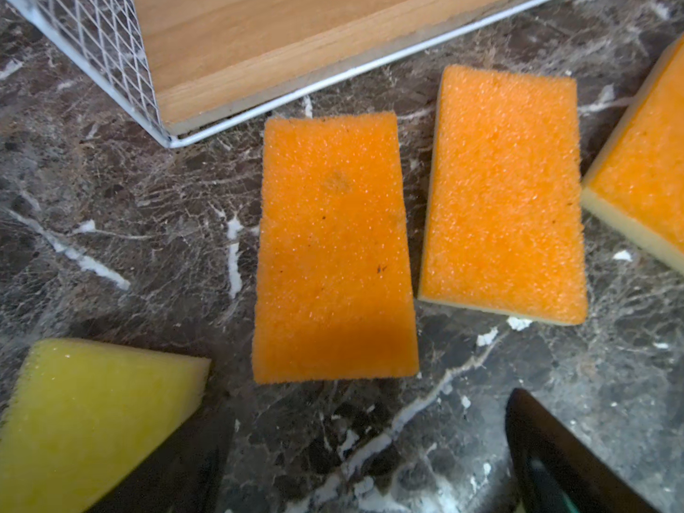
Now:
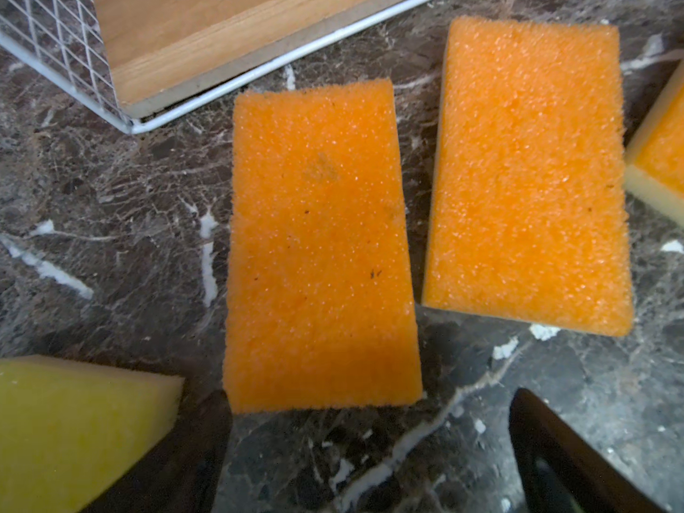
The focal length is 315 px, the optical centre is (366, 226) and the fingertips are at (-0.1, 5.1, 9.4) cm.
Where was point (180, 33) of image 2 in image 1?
[217, 66]
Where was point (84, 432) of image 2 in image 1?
[129, 399]
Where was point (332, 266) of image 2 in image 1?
[345, 262]
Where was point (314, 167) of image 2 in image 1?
[331, 181]
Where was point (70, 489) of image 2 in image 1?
[116, 448]
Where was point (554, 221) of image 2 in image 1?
[526, 230]
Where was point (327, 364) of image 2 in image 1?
[340, 342]
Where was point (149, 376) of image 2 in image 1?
[181, 356]
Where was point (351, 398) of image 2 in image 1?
[360, 370]
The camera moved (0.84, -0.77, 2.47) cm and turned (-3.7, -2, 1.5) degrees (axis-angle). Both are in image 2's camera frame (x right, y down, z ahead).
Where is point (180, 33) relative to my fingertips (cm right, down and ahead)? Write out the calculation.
In image 1: (217, 66)
Lens distortion: small
Without the rotation = (217, 66) rotated by (3.7, 2, -1.5) degrees = (221, 46)
Disparity in x = 221 - 180 = 41 px
Pixels from centre = 221 - 366 = -145 px
Depth = (focal length * move right - pixels from centre * move ahead) / disparity = (315 * 0.84 - (-145) * 2.47) / 41 = (264.6 - (-358.15)) / 41 = 622.75 / 41 = 15.2 cm
Right of the camera ~ -9.0 cm
Down from the camera ~ -8.7 cm
From the fingertips = (right, down, depth) - fingertips = (-9.0, -8.7, 15.2) - (-0.1, 5.1, 9.4) = (-8.9, -13.8, 5.8) cm
If I closed now, would that point be between the fingertips? no
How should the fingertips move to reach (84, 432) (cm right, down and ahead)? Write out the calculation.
In image 1: (129, 399)
Lens distortion: small
Without the rotation = (129, 399) rotated by (3.7, 2, -1.5) degrees = (157, 375)
Disparity in x = 157 - 84 = 73 px
Pixels from centre = 157 - 366 = -209 px
Depth = (focal length * move right - pixels from centre * move ahead) / disparity = (315 * 0.84 - (-209) * 2.47) / 73 = (264.6 - (-516.23)) / 73 = 780.83 / 73 = 10.7 cm
Right of the camera ~ -9.6 cm
Down from the camera ~ 6.6 cm
From the fingertips = (right, down, depth) - fingertips = (-9.6, 6.6, 10.7) - (-0.1, 5.1, 9.4) = (-9.5, 1.5, 1.3) cm
If I closed now, would that point be between the fingertips? no
